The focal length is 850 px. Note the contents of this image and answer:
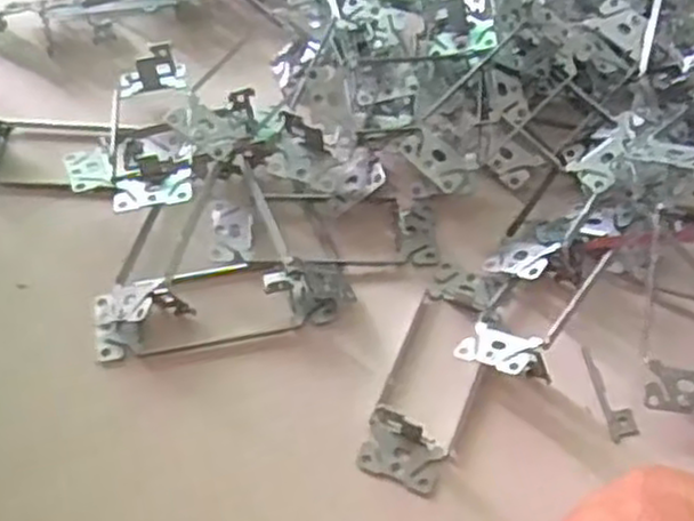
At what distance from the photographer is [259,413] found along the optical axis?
1.158 ft

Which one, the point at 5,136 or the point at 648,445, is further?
the point at 5,136

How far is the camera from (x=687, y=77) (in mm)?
389

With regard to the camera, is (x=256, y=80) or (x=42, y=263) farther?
(x=256, y=80)

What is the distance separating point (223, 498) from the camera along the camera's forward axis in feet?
1.100

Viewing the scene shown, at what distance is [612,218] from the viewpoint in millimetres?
390

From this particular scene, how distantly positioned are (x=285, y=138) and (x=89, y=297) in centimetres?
11.5

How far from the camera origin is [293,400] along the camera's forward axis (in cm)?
35.7

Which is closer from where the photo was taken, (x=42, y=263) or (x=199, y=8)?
(x=42, y=263)

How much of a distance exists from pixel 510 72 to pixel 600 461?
0.186 metres

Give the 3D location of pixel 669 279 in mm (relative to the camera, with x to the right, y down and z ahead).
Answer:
(148, 9, 389)

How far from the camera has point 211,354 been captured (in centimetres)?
36.7

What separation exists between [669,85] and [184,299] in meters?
0.244

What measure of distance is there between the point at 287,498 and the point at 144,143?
0.617 ft

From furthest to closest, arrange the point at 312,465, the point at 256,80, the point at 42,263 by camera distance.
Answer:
the point at 256,80 > the point at 42,263 > the point at 312,465

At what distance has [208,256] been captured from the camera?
0.386 m

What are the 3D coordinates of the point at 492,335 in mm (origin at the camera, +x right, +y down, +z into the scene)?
(62, 32, 361)

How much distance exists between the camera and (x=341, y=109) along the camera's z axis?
0.392 metres

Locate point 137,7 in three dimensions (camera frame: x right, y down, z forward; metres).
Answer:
(-0.109, -0.132, 0.443)

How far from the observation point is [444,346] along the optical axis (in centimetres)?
37.2

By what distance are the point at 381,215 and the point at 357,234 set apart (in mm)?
15

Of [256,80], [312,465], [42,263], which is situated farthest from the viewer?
[256,80]

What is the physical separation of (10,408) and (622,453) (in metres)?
0.255
